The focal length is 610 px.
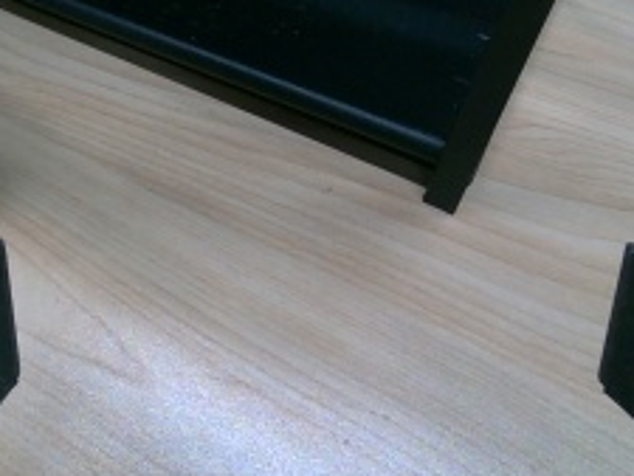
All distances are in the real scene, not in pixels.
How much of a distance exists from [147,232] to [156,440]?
0.038 metres

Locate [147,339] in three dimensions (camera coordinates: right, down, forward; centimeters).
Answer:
(-2.6, 1.5, 9.1)

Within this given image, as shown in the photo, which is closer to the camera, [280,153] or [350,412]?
[350,412]

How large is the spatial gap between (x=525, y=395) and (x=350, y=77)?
0.245 feet

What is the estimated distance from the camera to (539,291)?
11.5 cm

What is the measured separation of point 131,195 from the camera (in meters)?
0.110

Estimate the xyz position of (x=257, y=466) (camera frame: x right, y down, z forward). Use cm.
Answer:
(-0.8, 3.0, 8.2)

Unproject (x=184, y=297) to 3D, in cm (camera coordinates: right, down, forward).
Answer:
(-2.1, 1.0, 9.7)

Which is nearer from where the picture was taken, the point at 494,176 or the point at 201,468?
the point at 201,468

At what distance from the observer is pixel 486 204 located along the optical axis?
12.9cm

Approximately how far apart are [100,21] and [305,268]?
3.17 inches

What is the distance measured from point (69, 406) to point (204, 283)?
29 mm

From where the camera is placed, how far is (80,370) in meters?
0.085

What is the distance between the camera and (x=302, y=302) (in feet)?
0.334

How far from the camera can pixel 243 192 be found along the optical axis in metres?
0.116

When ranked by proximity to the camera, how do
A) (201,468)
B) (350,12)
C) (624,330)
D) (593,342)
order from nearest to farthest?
1. (624,330)
2. (201,468)
3. (593,342)
4. (350,12)

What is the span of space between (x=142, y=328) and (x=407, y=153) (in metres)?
0.065

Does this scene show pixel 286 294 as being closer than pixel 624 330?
No

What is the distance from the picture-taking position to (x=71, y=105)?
0.407 feet

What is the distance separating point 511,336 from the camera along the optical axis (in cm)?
10.6

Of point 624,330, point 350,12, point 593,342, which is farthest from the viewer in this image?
point 350,12

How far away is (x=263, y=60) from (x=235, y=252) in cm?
5.0

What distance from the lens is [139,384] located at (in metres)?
0.086
